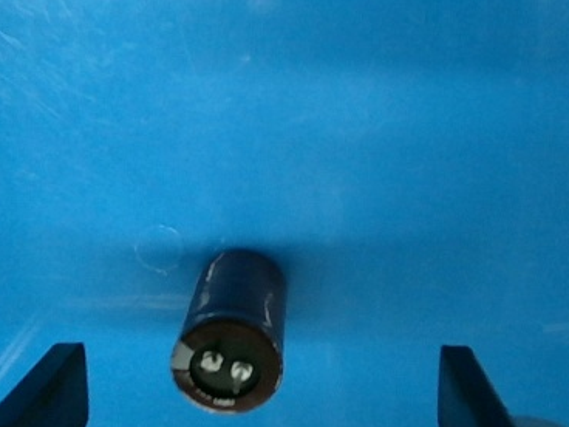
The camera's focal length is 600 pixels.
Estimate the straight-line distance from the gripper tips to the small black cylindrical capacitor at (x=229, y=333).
19 millimeters
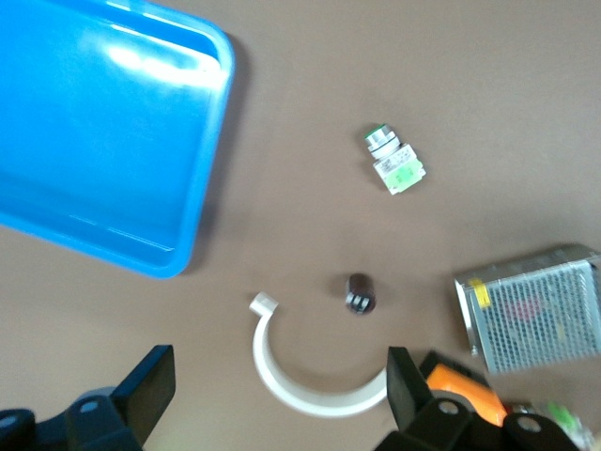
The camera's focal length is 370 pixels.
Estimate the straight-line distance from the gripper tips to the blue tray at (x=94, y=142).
353 millimeters
